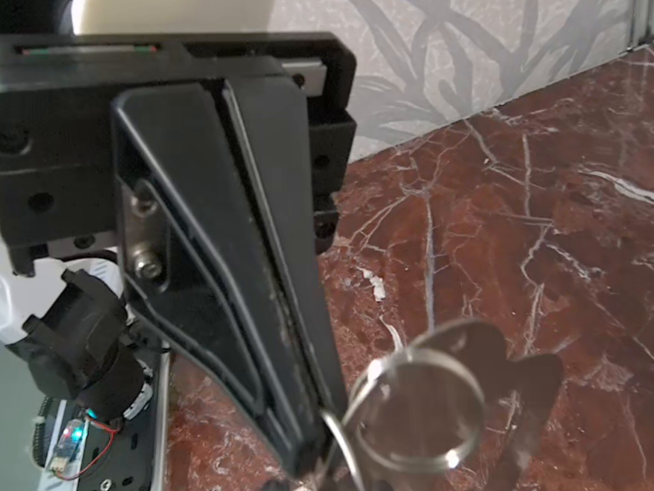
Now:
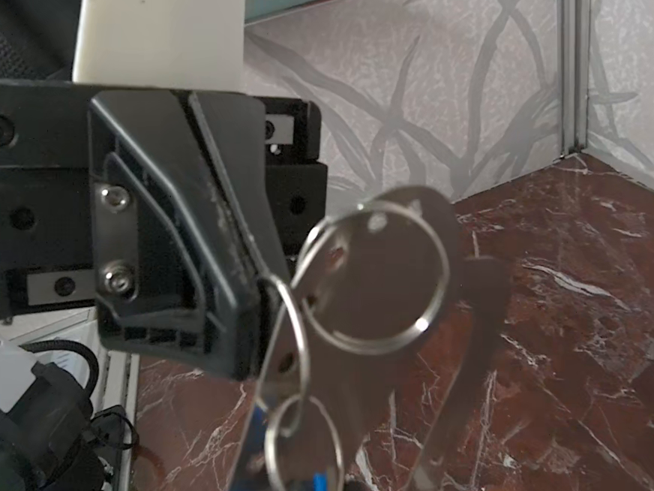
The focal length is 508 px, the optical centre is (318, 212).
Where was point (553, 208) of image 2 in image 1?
[616, 107]
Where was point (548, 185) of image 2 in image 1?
[612, 81]
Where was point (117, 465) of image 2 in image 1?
[156, 368]
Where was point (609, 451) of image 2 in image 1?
out of view
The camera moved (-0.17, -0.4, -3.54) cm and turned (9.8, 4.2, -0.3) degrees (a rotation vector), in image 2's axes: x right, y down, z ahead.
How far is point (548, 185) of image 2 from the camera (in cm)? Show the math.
In image 1: (612, 81)
Lens distortion: small, but non-square pixels can throw off triangulation
Estimated depth ~ 74.0 cm
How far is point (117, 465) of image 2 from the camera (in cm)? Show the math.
In image 1: (156, 368)
Lens distortion: small, but non-square pixels can throw off triangulation
Estimated depth ~ 52.8 cm
